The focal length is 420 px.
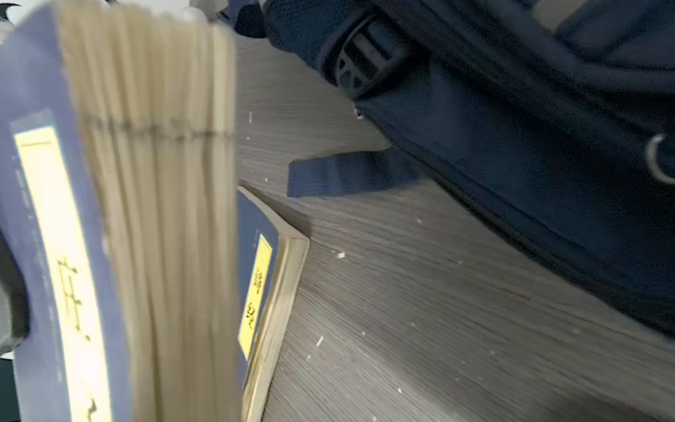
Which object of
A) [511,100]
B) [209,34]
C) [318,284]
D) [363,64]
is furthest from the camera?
[318,284]

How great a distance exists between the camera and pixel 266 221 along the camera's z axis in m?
0.322

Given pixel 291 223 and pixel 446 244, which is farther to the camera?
pixel 291 223

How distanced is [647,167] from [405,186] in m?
0.125

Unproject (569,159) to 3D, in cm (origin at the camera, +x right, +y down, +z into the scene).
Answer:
(6.1, -1.3, 13.5)

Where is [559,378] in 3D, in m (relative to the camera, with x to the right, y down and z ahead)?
(0.078, 0.058, 0.174)

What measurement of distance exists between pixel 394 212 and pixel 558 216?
116 millimetres

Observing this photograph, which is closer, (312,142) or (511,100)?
(511,100)

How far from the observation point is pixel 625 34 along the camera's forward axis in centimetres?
11.1

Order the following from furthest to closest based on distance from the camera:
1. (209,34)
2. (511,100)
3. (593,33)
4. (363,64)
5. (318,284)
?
(318,284) > (363,64) > (511,100) > (593,33) > (209,34)

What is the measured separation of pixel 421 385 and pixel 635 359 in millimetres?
88

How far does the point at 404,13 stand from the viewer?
7.03 inches

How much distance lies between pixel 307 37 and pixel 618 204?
156mm

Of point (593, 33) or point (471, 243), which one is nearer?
point (593, 33)

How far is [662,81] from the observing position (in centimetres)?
10.3

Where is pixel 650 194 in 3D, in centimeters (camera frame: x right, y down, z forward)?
(7.2, -0.3, 12.1)

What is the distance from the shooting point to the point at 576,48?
11.9 cm

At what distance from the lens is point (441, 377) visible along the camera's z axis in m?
0.210

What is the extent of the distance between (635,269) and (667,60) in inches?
1.71

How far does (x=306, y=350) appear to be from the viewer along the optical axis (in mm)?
292

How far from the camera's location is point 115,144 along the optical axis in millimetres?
60

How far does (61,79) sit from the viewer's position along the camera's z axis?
5.7 cm

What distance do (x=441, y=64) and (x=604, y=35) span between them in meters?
0.066
